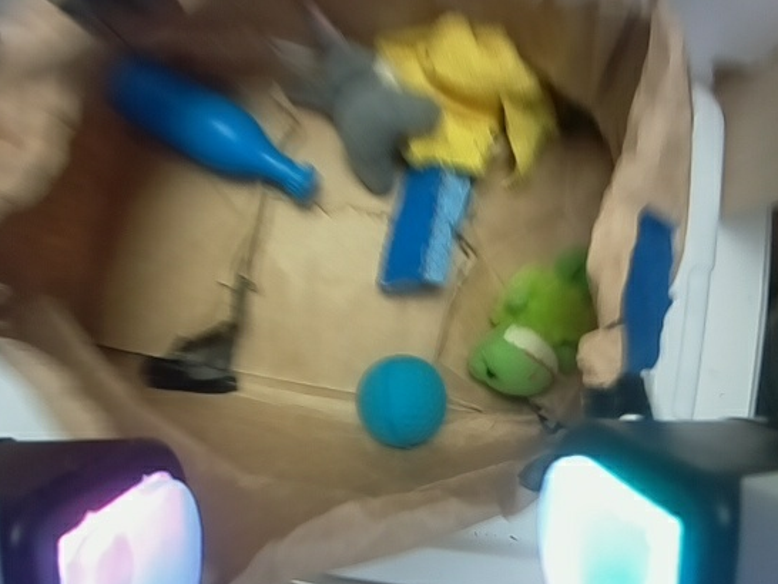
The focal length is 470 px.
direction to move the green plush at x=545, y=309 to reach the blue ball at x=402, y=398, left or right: left
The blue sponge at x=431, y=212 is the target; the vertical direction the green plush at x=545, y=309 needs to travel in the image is up.
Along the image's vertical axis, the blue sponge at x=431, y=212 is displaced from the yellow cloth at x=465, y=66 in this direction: down.
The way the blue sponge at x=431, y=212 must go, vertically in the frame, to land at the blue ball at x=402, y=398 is down.
